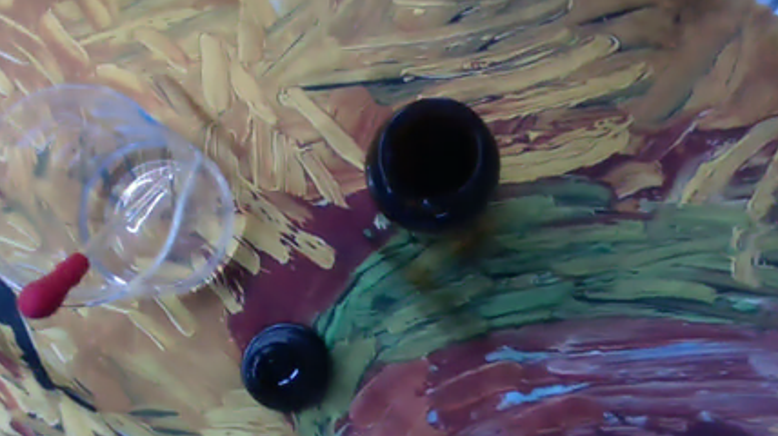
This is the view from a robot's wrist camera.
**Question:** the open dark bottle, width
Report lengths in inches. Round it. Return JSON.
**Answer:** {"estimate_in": 2}

